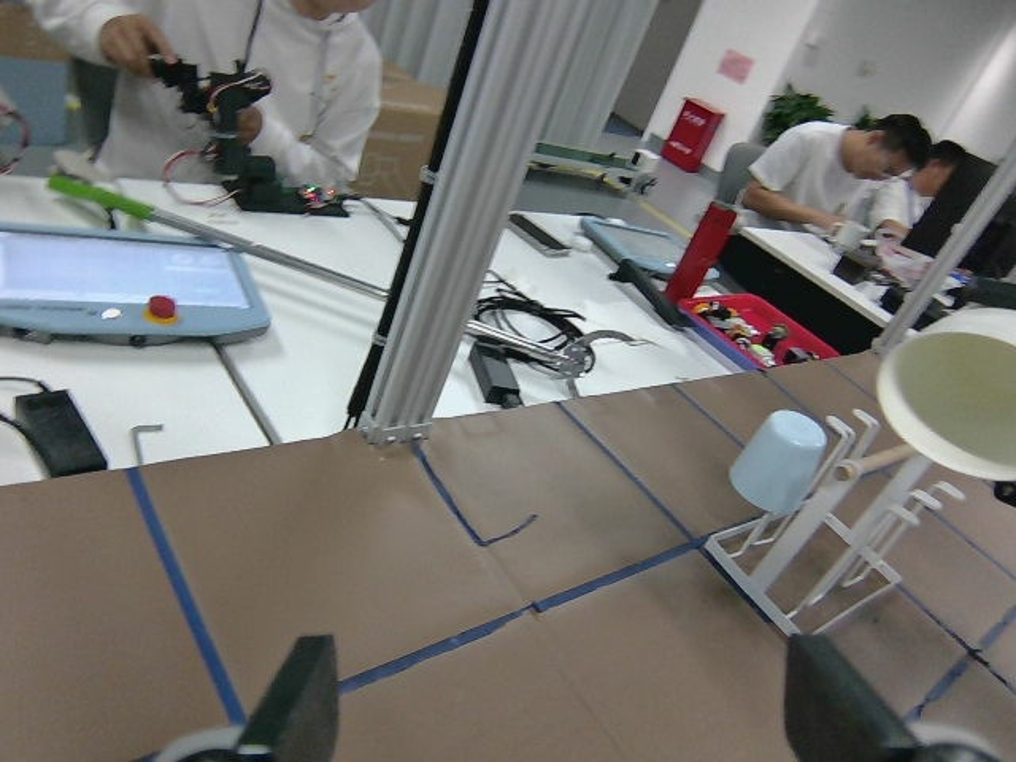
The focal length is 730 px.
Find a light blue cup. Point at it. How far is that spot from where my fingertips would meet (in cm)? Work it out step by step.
Where the fingertips would meet: pixel (568, 647), depth ≈ 16.0 cm
Light blue cup: pixel (773, 469), depth ≈ 71.0 cm
Ahead = object depth − fingertip depth = 71.0 − 16.0 = 55.0 cm
Right of the fingertips ≈ 23.9 cm
Down from the fingertips ≈ 2.8 cm
Total distance = √(ahead² + right² + down²) = √(55.0² + 23.9² + 2.8²) = 60.0 cm
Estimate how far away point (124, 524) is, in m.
0.530
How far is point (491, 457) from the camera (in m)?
0.753
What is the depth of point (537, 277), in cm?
137.7
